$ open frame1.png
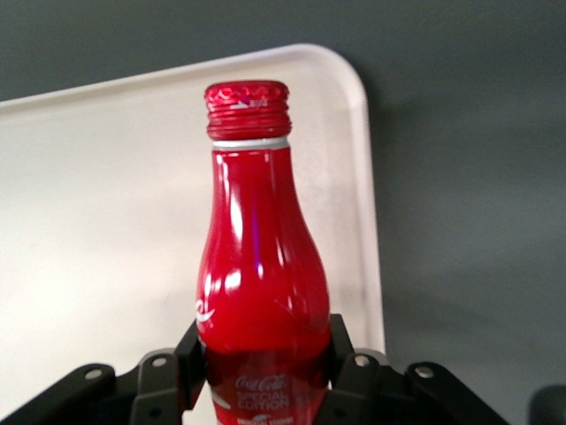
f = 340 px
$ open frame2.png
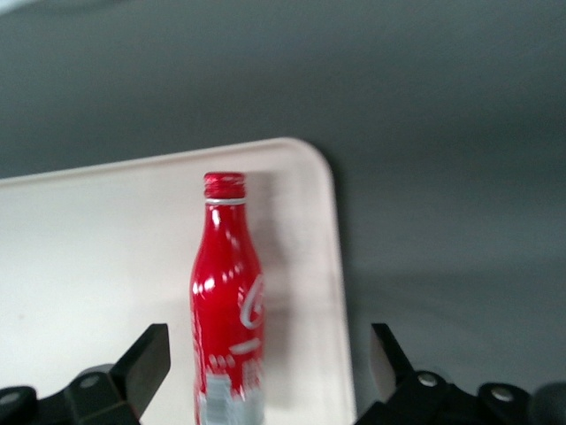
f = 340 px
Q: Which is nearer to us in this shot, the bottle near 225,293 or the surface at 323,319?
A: the bottle near 225,293
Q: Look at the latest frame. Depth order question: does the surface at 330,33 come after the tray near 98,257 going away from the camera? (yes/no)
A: no
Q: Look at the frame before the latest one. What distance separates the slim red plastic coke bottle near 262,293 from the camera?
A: 113mm
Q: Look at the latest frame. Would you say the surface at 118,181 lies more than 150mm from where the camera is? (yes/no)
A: yes
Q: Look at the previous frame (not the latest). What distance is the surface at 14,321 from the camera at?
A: 270mm
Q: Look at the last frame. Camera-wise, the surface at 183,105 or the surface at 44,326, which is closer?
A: the surface at 183,105
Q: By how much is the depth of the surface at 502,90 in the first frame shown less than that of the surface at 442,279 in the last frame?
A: 74mm
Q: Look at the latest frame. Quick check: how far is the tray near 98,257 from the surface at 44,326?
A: 95mm
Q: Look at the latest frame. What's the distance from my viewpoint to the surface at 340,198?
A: 258mm
